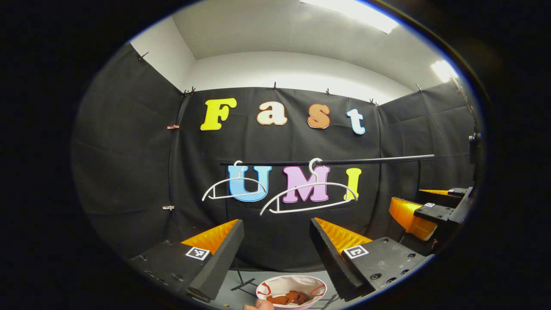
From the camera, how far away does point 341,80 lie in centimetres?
148.0

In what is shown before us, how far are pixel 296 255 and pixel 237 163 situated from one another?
3.293 feet

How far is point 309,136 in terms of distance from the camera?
1046mm

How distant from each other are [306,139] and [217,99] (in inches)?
33.74

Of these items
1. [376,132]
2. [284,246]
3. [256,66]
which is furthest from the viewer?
[256,66]

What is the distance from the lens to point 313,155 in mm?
1023

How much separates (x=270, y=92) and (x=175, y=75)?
4.695ft

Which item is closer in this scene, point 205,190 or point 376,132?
point 205,190

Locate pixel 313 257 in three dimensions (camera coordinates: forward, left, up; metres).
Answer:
(0.880, -0.345, -1.013)

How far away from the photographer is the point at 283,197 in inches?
37.05

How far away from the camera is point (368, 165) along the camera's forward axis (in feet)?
3.327

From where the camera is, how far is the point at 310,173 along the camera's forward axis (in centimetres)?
97.8

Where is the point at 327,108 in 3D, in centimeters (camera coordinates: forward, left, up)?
(108.0, -46.7, 49.5)

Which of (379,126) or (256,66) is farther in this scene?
(256,66)

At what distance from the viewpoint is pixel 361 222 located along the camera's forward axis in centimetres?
94.7

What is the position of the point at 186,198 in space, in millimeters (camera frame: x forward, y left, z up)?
(895, 712, -370)

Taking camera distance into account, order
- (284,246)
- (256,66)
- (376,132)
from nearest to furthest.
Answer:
(284,246) < (376,132) < (256,66)

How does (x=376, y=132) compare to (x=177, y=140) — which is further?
(x=376, y=132)

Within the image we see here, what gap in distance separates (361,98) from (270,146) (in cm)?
135.2

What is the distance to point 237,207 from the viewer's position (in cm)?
92.6

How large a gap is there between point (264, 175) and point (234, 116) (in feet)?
1.908

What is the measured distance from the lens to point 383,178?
968 millimetres

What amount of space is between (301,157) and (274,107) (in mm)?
516
